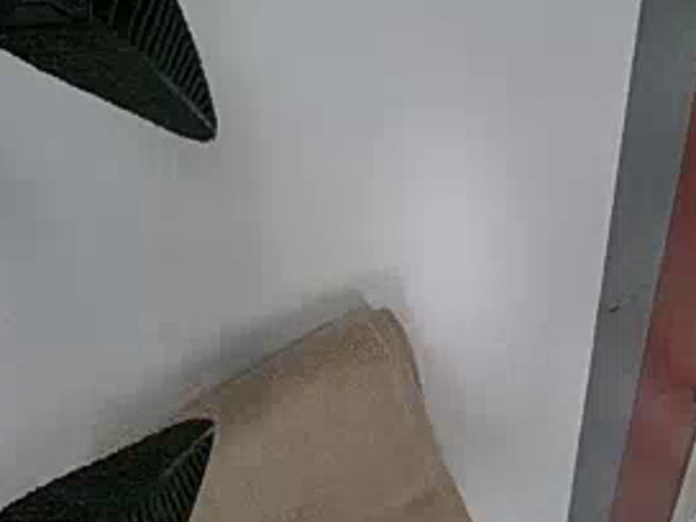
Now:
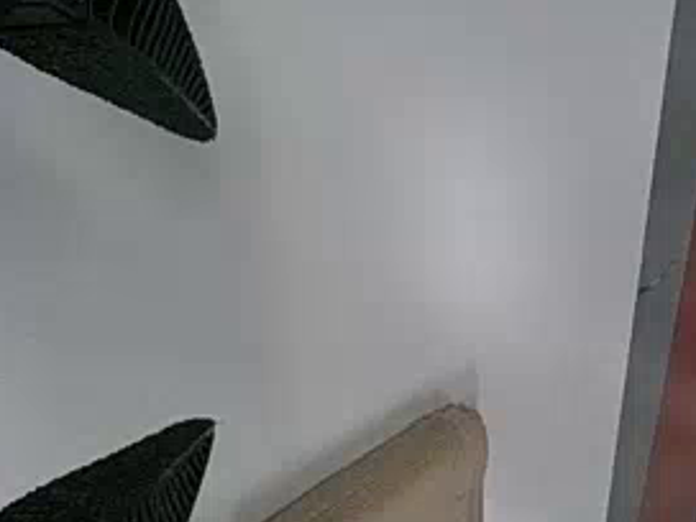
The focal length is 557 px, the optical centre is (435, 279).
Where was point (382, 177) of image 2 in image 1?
[346, 218]
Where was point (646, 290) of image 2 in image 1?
[615, 310]
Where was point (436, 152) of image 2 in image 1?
[398, 194]
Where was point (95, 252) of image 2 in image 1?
[68, 287]
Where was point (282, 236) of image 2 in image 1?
[248, 272]
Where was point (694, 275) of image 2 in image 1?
[664, 296]
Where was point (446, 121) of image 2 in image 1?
[408, 166]
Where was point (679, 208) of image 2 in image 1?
[650, 231]
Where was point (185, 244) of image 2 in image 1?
[154, 279]
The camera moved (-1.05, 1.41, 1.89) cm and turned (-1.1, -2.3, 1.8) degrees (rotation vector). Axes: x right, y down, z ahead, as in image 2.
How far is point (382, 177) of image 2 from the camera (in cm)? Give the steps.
Same point in image 1: (346, 218)
Lens distortion: small
With the camera's turn undone = (346, 218) rotated by (1.1, 2.3, -1.8) degrees = (367, 210)
Parallax in y = 210 − 177 = 33 px
Pixels from centre = 210 − 279 = -69 px
Depth = (focal length × move down − pixels from centre × move ahead) / parallax = (557 × 1.41 − (-69) × 1.89) / 33 = (785.37 − (-130.41)) / 33 = 915.78 / 33 = 27.8 cm
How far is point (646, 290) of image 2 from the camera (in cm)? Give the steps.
Same point in image 1: (615, 310)
Lens distortion: small
With the camera's turn undone = (615, 310) rotated by (1.1, 2.3, -1.8) degrees = (641, 294)
Parallax in x = 641 − 646 = -5 px, too small to triangulate
Estimated depth ≈ 218.6 cm
